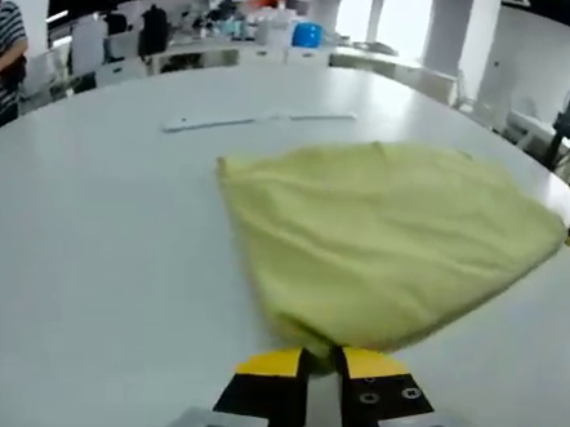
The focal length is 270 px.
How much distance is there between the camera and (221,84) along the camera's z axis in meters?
0.577

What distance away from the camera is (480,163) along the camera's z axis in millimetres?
313

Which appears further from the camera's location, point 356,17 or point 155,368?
point 356,17

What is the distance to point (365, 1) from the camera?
167.40 inches

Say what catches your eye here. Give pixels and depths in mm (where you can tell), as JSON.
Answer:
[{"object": "cloth", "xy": [386, 239], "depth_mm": 171}, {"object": "thin strip", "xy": [258, 121], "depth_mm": 369}, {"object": "white table", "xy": [65, 292]}]

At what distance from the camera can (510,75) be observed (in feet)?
8.865

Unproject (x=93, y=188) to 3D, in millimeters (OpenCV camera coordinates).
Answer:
(-196, -28, 228)

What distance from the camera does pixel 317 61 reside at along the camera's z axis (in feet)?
7.013

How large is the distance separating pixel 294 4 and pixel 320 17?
0.940 metres

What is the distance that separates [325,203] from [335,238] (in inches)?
1.75

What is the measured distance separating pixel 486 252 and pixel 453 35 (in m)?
4.183

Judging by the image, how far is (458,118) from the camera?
56.9cm

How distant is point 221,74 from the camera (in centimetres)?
70.6

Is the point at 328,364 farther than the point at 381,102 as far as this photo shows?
No

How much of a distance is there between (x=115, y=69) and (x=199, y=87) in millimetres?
1683

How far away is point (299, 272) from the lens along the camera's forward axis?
5.78 inches

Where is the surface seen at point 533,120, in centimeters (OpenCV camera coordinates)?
(181.7, -76.2, 132.8)

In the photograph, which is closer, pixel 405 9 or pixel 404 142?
pixel 404 142
